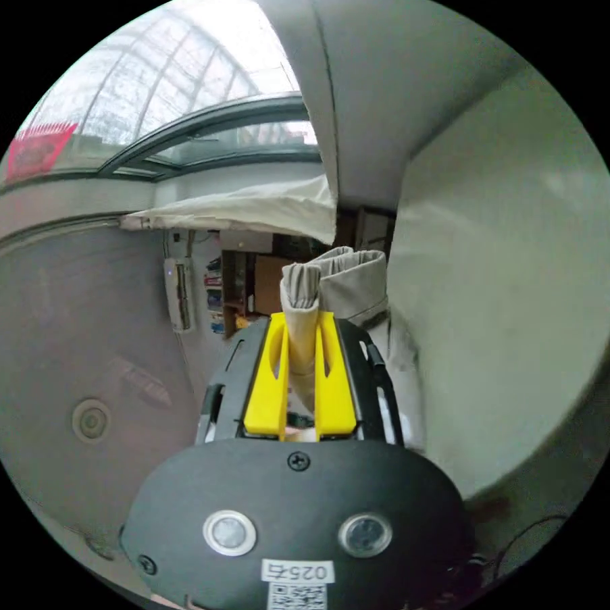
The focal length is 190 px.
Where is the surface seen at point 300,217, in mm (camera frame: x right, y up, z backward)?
(-25, 536, -1098)

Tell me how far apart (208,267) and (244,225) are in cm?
106.5

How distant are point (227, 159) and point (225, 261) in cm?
98.4

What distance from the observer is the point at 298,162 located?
1260mm

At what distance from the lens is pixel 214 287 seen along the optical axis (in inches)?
79.34

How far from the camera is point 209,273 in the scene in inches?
79.09

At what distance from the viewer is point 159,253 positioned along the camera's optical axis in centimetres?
206.5

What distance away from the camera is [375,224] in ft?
3.705

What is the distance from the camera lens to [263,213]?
3.742 feet

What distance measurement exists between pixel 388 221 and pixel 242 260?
1.384 m

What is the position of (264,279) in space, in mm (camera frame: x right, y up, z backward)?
(-384, 244, -1768)

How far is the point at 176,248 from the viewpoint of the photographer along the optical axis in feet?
6.921

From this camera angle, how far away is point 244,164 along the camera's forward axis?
132.4 centimetres

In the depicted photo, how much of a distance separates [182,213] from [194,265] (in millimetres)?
1015

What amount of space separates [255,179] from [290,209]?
24.51 inches

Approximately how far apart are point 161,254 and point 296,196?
2136 millimetres

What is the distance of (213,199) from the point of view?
1.186 metres

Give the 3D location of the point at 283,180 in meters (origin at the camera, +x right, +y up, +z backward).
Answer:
(-0.171, 0.994, -1.332)
